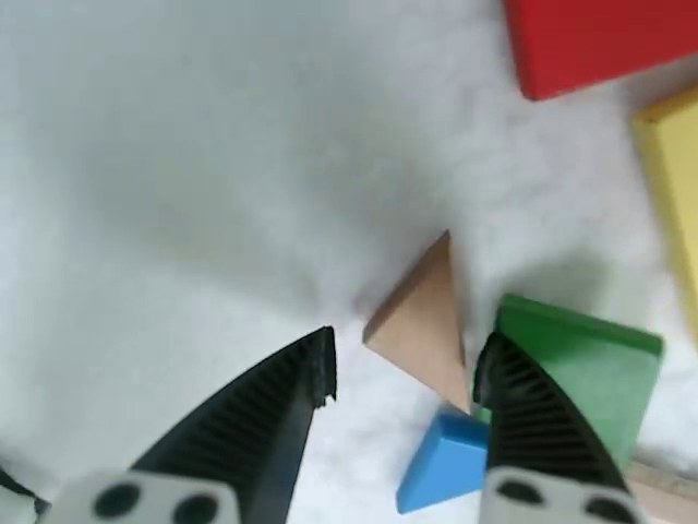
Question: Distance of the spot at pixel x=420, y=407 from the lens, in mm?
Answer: Seen from the camera, the spot at pixel x=420, y=407 lies at a depth of 146 millimeters.

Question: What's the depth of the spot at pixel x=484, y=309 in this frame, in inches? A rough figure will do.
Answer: The spot at pixel x=484, y=309 is at a depth of 5 inches.

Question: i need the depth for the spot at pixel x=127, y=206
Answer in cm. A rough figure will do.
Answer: The depth of the spot at pixel x=127, y=206 is 12 centimeters.

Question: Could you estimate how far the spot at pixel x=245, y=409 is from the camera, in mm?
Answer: In camera coordinates, the spot at pixel x=245, y=409 has a depth of 96 millimeters.

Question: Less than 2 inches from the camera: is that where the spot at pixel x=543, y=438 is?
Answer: Nope

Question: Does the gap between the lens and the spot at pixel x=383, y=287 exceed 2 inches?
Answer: Yep

